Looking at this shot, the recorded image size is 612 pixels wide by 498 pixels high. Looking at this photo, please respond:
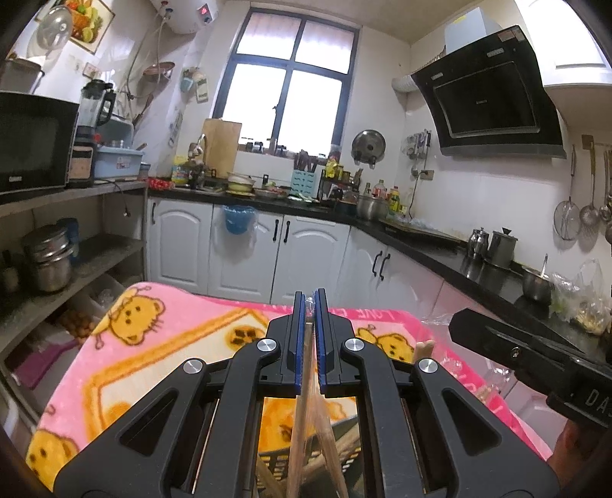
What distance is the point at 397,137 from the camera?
1.85m

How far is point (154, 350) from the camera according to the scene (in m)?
0.32

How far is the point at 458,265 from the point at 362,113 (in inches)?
65.74

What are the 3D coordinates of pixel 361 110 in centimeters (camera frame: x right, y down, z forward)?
(48.9, -116.8, 179.4)

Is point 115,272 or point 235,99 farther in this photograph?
point 235,99

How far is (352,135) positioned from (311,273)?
1.22 meters

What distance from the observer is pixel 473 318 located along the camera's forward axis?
89mm

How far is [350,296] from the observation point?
4.297 feet

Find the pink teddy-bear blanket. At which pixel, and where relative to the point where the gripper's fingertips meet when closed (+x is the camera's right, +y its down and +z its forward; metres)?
(161,345), offset (-0.261, 0.149, 0.210)

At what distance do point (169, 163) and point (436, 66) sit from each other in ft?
6.33

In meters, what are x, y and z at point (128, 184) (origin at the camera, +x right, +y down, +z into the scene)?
(-0.882, -0.294, 0.905)

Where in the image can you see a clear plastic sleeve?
(306,429)

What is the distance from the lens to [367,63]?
1.69 metres

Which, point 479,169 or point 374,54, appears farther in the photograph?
point 374,54

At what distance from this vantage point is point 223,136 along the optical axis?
1.62m

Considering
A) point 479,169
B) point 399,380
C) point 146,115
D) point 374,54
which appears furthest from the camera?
point 374,54

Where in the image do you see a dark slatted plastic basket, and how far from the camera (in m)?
(349, 424), 0.133 m

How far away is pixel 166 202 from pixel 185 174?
0.41 m

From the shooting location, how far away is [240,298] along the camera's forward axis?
1448 mm

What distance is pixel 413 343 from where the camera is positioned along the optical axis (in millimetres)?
502
